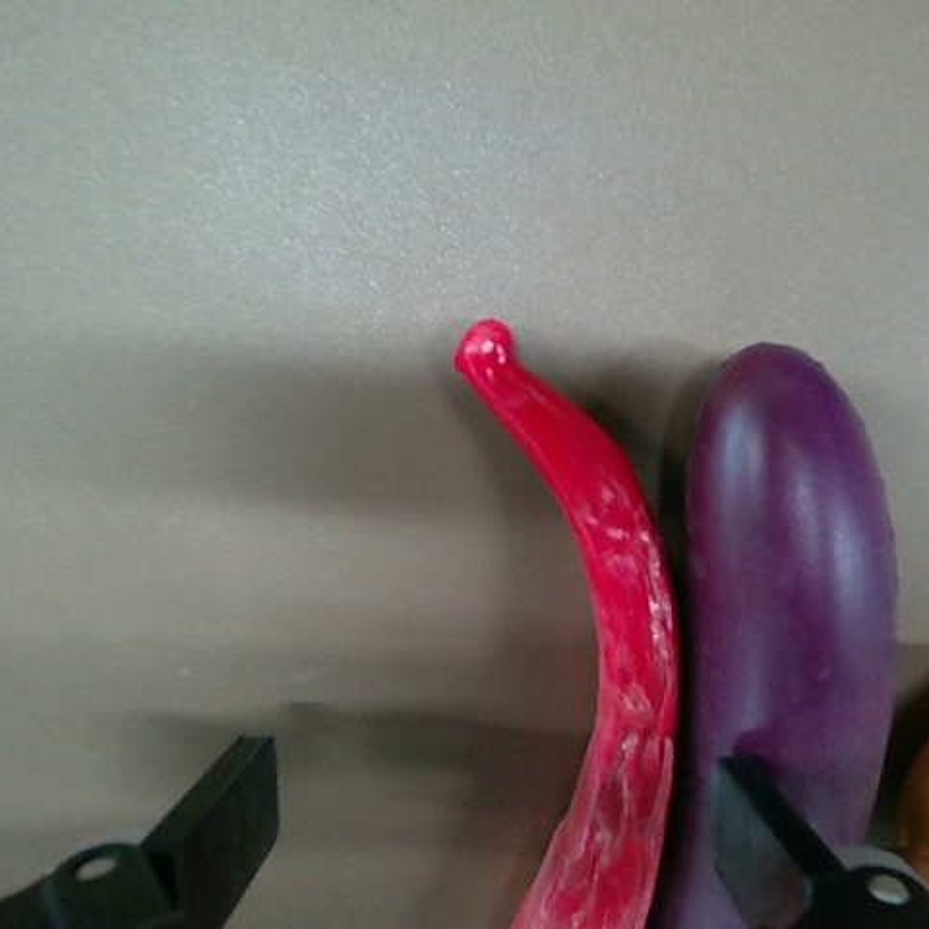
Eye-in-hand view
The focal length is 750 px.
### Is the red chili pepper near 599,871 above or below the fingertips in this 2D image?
Below.

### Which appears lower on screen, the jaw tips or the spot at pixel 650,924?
The spot at pixel 650,924.

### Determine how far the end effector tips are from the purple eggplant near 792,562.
7.8 centimeters.

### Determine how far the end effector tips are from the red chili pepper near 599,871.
3.1 centimeters.

